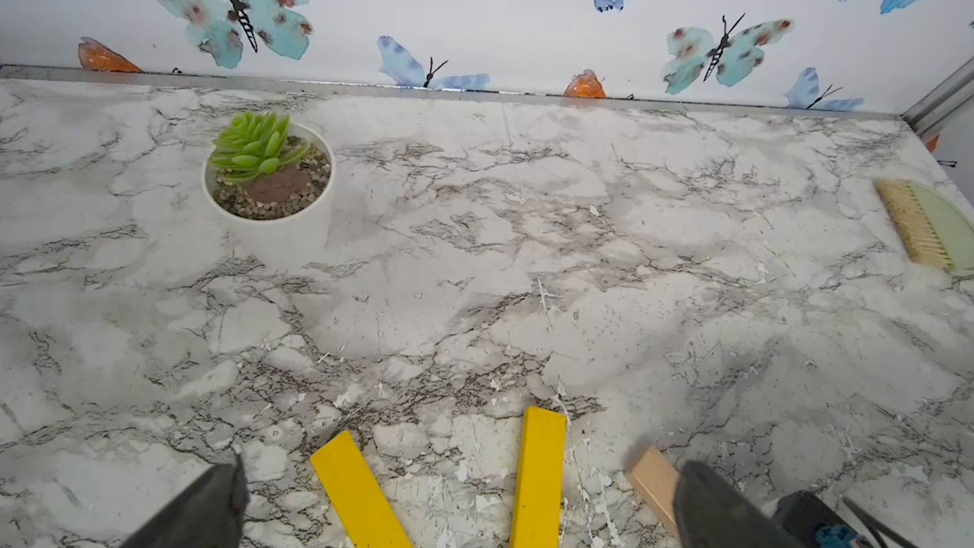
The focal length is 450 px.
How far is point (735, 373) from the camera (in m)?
0.40
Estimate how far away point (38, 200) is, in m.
0.38
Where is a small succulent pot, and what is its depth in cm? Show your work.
Position in the image: (286, 241)
Edge pixels: (202, 181), (333, 199)
Apparent size = sqrt((333 - 202)^2 + (199 - 181)^2) = 132 px
Real size: about 9.0 cm
Distance from the camera = focal length * real size / apparent size = 450 * 9.0 / 132 = 30.7 cm
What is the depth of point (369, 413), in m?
0.34
